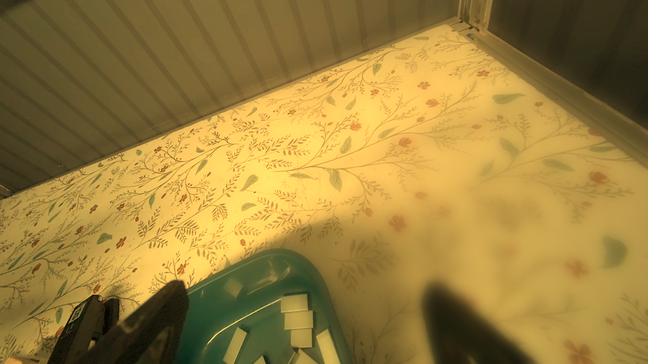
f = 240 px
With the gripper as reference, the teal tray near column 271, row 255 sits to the left.
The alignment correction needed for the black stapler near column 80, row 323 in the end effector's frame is 9.3 inches to the left and 7.0 inches down.
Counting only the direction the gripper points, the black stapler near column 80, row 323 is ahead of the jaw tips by 3.7 inches.
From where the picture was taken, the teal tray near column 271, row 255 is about 8.0 inches away.
